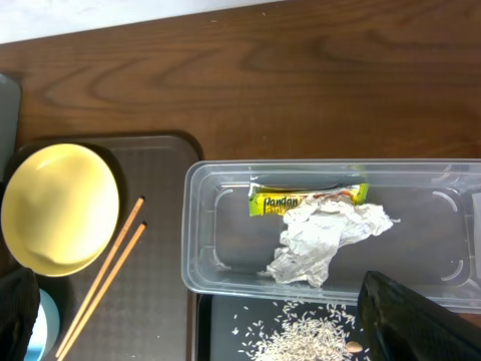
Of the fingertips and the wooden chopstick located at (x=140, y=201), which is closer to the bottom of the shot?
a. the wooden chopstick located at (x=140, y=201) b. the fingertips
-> b
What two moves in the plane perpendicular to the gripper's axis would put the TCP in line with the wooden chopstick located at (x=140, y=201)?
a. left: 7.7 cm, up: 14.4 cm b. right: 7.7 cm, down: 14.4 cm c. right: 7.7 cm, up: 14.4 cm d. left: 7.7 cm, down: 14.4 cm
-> d
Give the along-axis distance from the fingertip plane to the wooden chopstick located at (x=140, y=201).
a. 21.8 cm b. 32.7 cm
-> b
